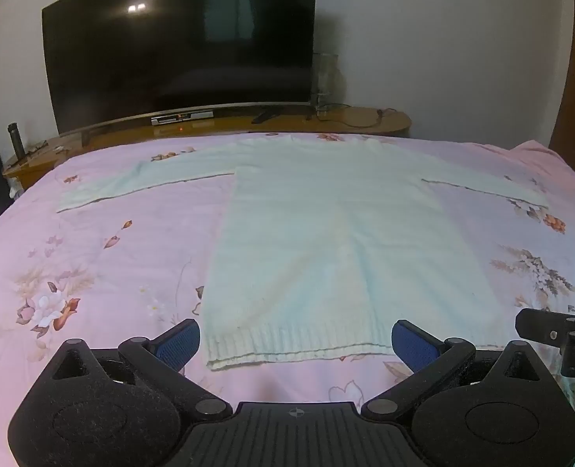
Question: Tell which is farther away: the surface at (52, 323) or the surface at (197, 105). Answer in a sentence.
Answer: The farther one is the surface at (197, 105).

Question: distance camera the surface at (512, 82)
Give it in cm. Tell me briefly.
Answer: 118.6cm or so.

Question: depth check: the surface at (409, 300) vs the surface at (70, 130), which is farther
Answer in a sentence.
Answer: The surface at (70, 130) is farther.

